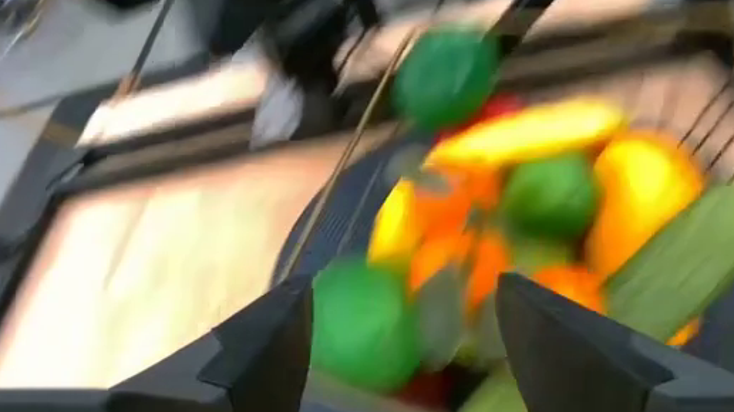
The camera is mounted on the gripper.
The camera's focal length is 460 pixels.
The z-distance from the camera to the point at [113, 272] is 0.47 metres.
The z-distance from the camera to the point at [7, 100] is 2.92 metres.
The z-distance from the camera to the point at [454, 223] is 0.23 metres.
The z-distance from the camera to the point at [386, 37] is 0.57 metres.
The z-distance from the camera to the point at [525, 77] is 0.44 metres.
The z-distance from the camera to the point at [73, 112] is 2.54 metres.
